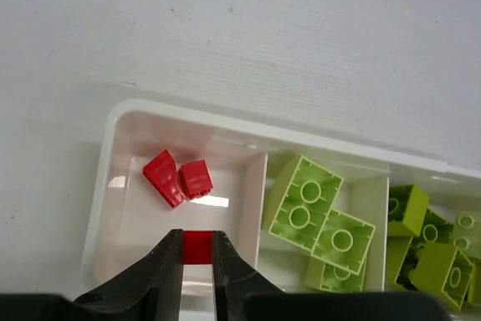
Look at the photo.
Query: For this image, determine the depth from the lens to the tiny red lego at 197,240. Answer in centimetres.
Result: 14.3 centimetres.
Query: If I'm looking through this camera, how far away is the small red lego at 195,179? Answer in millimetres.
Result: 205 millimetres.
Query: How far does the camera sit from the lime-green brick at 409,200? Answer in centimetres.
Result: 22.0 centimetres.
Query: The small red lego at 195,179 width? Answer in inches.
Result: 0.7 inches.
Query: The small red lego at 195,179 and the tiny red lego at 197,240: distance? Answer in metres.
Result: 0.069 metres.
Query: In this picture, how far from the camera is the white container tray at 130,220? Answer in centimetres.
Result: 21.0 centimetres.
